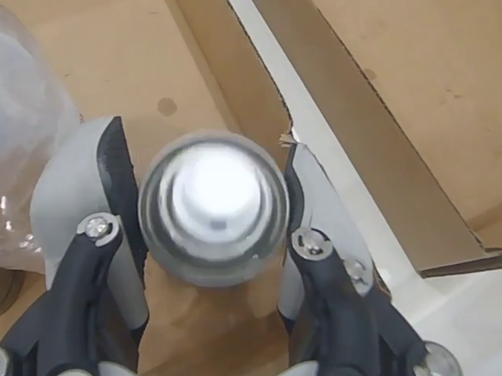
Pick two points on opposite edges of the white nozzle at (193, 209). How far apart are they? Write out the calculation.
True size ~ 4.0 cm
Edges: (137, 209), (287, 209)
Size in pixels = 287 - 137 = 150 px
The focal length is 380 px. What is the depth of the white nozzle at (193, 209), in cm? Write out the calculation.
Depth = focal length * true size / size in pixels = 380 * 4.0 / 150 = 10.1 cm
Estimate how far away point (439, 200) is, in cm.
14.5
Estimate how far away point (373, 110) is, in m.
0.16
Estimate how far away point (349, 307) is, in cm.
7.6
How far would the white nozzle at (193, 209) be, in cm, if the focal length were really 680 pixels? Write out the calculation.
Depth = focal length * true size / size in pixels = 680 * 4.0 / 150 = 18.1 cm
